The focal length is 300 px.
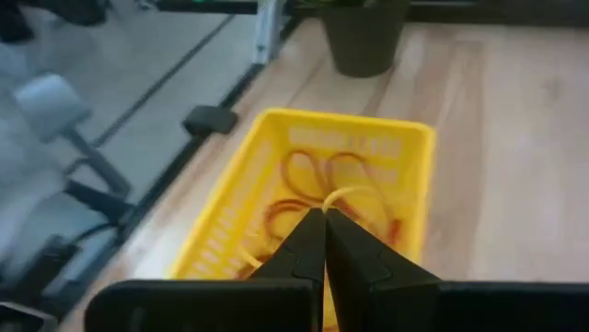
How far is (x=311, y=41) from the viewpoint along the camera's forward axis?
14.07 inches

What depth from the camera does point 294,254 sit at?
0.070 m

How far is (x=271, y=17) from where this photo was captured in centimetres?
33.4

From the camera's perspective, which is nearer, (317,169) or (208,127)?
(317,169)

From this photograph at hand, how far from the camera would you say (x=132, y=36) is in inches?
92.46

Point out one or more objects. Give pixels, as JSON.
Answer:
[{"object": "yellow band", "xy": [345, 195]}]

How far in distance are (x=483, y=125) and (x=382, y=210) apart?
4.48 inches

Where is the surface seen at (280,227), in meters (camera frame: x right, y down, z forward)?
(-0.011, 0.041, 0.208)

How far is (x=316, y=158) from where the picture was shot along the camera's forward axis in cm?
21.7

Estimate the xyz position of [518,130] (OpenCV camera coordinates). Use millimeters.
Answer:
(170, -29, 226)

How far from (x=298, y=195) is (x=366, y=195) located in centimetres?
4.9

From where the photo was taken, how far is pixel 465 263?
17.7 centimetres

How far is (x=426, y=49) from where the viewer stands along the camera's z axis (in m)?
0.307

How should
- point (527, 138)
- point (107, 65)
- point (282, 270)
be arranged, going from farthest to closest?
point (107, 65), point (527, 138), point (282, 270)

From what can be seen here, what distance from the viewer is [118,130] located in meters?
1.638

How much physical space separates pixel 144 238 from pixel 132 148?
1506 millimetres

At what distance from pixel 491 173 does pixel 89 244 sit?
0.300m
